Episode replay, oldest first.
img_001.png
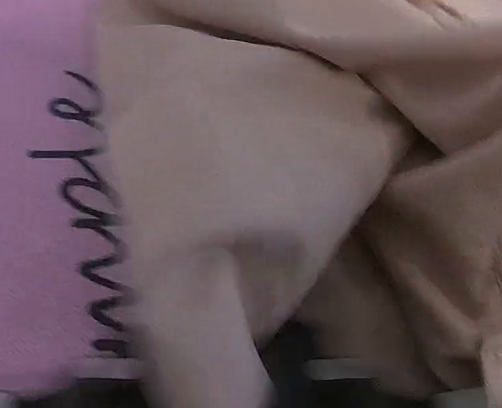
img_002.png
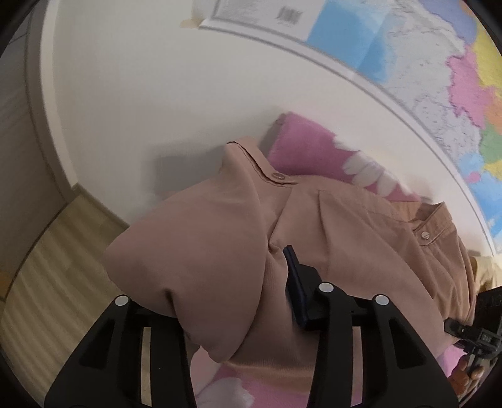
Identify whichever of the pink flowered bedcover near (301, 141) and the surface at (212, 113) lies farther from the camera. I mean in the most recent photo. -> The surface at (212, 113).
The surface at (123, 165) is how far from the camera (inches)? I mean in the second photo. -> 17.0 inches.
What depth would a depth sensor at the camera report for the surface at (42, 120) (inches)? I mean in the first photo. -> 6.1 inches.
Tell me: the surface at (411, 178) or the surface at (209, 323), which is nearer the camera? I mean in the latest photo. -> The surface at (209, 323).
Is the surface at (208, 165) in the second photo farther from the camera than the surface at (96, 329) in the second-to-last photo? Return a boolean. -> True
